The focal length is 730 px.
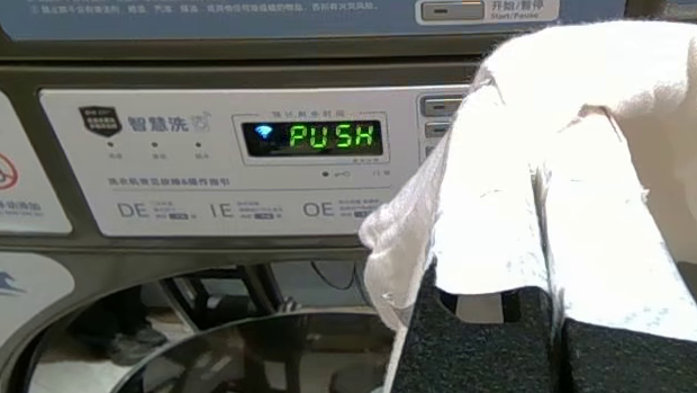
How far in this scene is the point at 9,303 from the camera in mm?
518

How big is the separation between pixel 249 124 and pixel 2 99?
120mm

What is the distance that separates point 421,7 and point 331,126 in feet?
0.278

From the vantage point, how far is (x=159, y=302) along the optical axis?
518 millimetres

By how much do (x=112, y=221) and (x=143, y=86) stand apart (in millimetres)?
104

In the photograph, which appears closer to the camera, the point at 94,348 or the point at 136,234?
the point at 136,234

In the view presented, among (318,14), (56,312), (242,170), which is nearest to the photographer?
(318,14)

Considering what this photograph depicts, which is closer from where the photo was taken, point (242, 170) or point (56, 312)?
point (242, 170)

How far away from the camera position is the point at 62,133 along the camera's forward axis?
39.8cm

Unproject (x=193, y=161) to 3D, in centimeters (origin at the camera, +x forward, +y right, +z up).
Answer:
(40.1, -7.8, 1.9)

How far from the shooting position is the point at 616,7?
12.15 inches

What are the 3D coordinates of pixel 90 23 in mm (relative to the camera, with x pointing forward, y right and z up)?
(344, -113, 78)

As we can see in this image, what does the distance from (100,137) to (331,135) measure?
0.117 metres

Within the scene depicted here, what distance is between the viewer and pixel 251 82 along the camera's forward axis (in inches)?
14.20

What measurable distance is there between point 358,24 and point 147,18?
0.093 metres

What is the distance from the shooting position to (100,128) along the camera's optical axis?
0.392m

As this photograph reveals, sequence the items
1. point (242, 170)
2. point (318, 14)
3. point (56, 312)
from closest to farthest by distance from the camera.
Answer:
point (318, 14)
point (242, 170)
point (56, 312)

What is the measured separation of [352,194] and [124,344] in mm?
239

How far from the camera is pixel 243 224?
433 millimetres

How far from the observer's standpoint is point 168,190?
0.419 meters

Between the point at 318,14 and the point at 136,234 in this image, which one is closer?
the point at 318,14

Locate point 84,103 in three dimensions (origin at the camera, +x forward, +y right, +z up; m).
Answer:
(0.381, -0.126, 0.047)

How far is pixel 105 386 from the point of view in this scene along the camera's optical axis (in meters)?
0.593
